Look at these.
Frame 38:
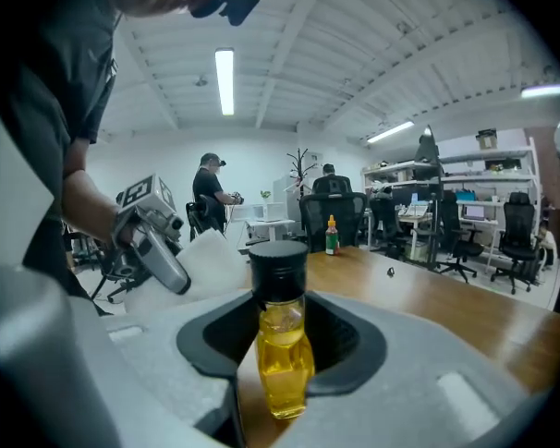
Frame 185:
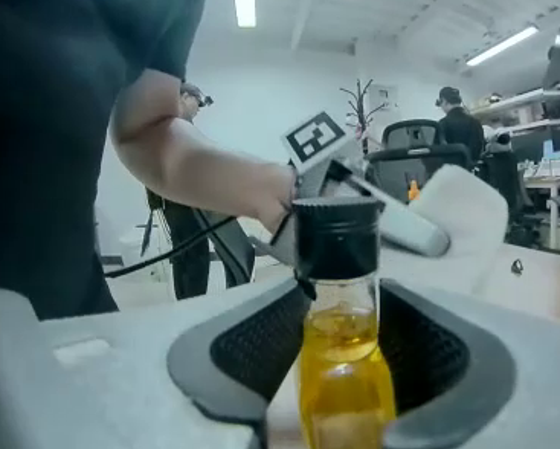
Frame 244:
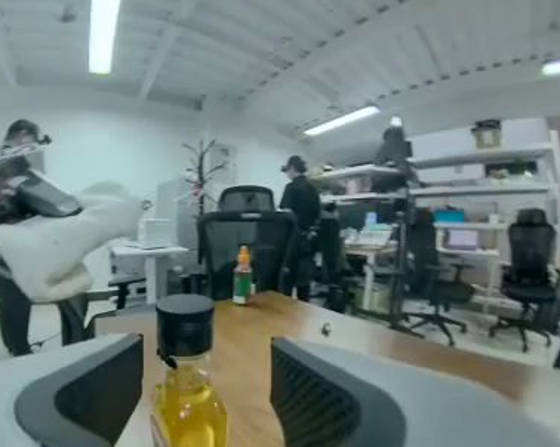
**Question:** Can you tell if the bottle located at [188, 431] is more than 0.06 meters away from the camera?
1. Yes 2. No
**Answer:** 1

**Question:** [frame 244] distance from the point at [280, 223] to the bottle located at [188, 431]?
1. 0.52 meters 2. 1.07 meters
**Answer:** 2

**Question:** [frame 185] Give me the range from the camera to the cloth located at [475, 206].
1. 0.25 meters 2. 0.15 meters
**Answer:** 2

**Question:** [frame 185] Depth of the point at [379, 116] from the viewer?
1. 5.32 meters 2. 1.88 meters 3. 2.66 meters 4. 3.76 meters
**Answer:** 3

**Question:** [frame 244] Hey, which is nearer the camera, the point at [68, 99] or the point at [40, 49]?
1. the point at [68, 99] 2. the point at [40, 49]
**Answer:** 2

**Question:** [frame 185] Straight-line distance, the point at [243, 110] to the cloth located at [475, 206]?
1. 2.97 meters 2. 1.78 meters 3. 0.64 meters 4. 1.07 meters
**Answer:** 1

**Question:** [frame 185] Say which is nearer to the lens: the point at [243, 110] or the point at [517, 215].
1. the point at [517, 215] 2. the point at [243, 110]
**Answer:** 1

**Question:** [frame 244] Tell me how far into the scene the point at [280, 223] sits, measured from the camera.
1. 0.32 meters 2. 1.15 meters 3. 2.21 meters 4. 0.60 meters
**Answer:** 2

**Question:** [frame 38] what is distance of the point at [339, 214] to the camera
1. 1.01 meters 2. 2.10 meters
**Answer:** 1

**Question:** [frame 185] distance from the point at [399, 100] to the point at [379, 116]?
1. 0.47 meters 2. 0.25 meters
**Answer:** 1

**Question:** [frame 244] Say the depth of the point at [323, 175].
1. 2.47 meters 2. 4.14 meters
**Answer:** 2

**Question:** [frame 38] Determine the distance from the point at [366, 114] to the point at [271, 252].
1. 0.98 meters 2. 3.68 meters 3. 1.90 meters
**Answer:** 2

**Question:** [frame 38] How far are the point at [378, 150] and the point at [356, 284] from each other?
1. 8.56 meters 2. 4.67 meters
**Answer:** 2

